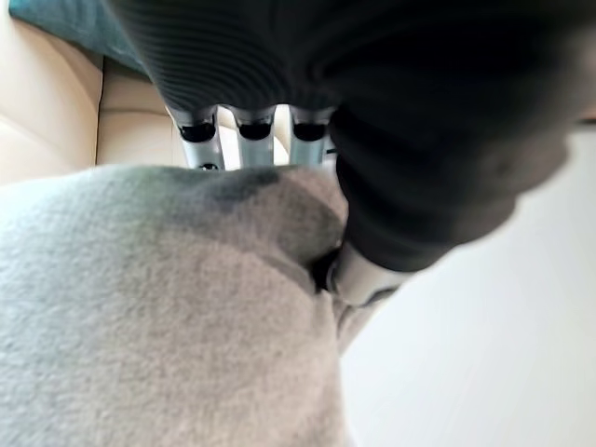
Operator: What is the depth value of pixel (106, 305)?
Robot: The camera is 89 mm from pixel (106, 305).
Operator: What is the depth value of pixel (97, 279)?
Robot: The camera is 92 mm from pixel (97, 279).
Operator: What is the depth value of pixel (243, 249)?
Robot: The camera is 104 mm from pixel (243, 249).
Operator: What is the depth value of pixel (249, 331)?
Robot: The camera is 100 mm from pixel (249, 331).
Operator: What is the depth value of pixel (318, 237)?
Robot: The camera is 112 mm from pixel (318, 237).
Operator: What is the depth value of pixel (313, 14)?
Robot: The camera is 45 mm from pixel (313, 14).
